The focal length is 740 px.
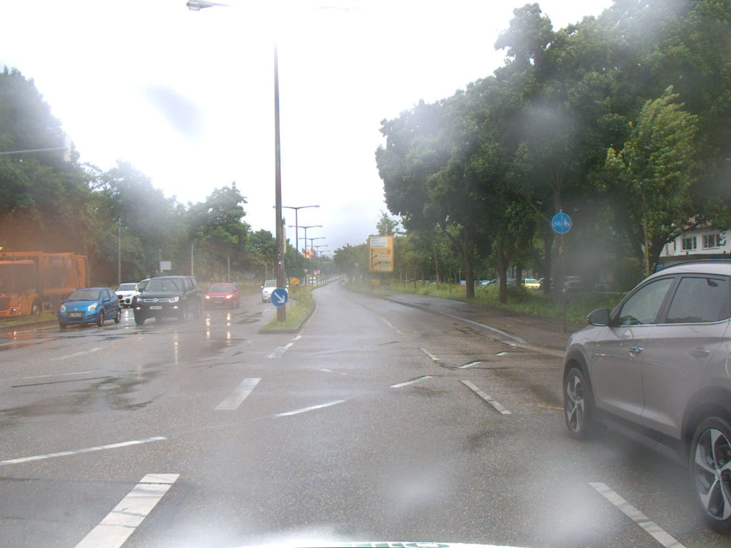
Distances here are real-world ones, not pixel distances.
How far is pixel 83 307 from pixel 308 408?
71.3 feet

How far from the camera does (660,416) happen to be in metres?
5.63

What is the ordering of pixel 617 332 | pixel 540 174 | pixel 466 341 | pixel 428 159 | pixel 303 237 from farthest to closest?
pixel 428 159 > pixel 540 174 > pixel 303 237 > pixel 466 341 > pixel 617 332

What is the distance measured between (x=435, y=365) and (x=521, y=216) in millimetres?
22970

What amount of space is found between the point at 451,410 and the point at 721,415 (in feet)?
14.3

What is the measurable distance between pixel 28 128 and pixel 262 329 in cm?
5659

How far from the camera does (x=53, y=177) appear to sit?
67.8m

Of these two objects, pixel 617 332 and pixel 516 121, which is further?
pixel 516 121

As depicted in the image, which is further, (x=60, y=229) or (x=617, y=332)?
(x=60, y=229)

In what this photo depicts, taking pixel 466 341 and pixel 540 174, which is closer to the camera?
pixel 466 341

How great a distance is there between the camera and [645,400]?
18.9ft

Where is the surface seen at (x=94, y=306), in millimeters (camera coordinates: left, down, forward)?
(10377, 1197, 28057)

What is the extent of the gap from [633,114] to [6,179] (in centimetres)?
5499

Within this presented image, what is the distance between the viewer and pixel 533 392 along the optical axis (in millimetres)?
10361

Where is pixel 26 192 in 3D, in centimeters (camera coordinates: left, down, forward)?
(3047, -704, 6579)

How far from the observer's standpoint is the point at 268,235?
77.1ft

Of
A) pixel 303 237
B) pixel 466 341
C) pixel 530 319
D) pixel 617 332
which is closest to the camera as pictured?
pixel 617 332

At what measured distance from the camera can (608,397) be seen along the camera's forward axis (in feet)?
21.4

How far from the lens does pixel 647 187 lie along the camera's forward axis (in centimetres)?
2216

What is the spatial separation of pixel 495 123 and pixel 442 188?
325 inches

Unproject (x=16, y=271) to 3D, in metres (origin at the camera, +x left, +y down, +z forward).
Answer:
(16.35, -0.13, 34.27)

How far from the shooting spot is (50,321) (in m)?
33.1

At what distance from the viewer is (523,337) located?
2139 cm
